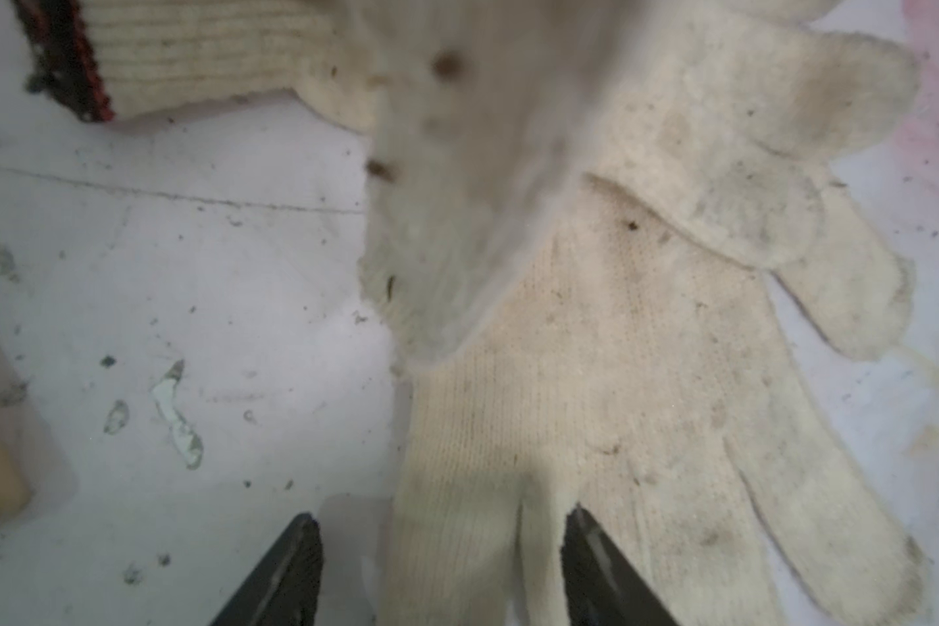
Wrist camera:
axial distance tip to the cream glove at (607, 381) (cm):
2.9
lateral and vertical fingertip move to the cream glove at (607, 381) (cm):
4.2 right; 1.6 up
